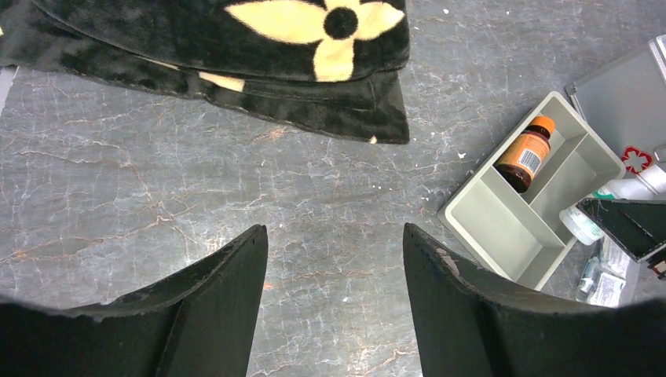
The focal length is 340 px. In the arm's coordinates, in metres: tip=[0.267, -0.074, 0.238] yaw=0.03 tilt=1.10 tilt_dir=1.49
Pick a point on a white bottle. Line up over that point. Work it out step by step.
White bottle: pixel (642, 188)
Spot straight below the gripper: (294, 249)
Error right in the picture ≈ 0.339 m
Error up in the picture ≈ 0.055 m
Picture right, in the arm's axes = (cos(yaw), sin(yaw)) = (cos(0.03), sin(0.03)) = (1.000, 0.030)
Picture up, in the arm's axes = (-sin(yaw), cos(yaw)) = (-0.030, 1.000)
Move = error right × picture right + error up × picture up = 0.339 × (1.000, 0.030) + 0.055 × (-0.030, 1.000) = (0.337, 0.065) m
Target = tip + move = (0.267, -0.074) + (0.337, 0.065) = (0.604, -0.009) m
Length of the move = √(0.337² + 0.065²) = 0.343 m
Lined up before moving (within 0.02 m)? 0.343 ≥ 0.02, so no
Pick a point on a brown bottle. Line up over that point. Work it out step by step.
Brown bottle: pixel (519, 162)
Spot straight below the gripper: (294, 249)
Error right in the picture ≈ 0.253 m
Error up in the picture ≈ 0.094 m
Picture right, in the arm's axes = (cos(yaw), sin(yaw)) = (cos(0.03), sin(0.03)) = (1.000, 0.030)
Picture up, in the arm's axes = (-sin(yaw), cos(yaw)) = (-0.030, 1.000)
Move = error right × picture right + error up × picture up = 0.253 × (1.000, 0.030) + 0.094 × (-0.030, 1.000) = (0.250, 0.102) m
Target = tip + move = (0.267, -0.074) + (0.250, 0.102) = (0.517, 0.028) m
Length of the move = √(0.250² + 0.102²) = 0.270 m
Lined up before moving (within 0.02 m)? 0.270 ≥ 0.02, so no
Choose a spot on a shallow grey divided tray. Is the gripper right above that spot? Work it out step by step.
Shallow grey divided tray: pixel (505, 224)
Spot straight below the gripper: (294, 249)
Error right in the picture ≈ 0.261 m
Error up in the picture ≈ 0.029 m
Picture right, in the arm's axes = (cos(yaw), sin(yaw)) = (cos(0.03), sin(0.03)) = (1.000, 0.030)
Picture up, in the arm's axes = (-sin(yaw), cos(yaw)) = (-0.030, 1.000)
Move = error right × picture right + error up × picture up = 0.261 × (1.000, 0.030) + 0.029 × (-0.030, 1.000) = (0.260, 0.037) m
Target = tip + move = (0.267, -0.074) + (0.260, 0.037) = (0.527, -0.037) m
Length of the move = √(0.260² + 0.037²) = 0.263 m
Lined up (within 0.02 m)? 0.263 ≥ 0.02, so no
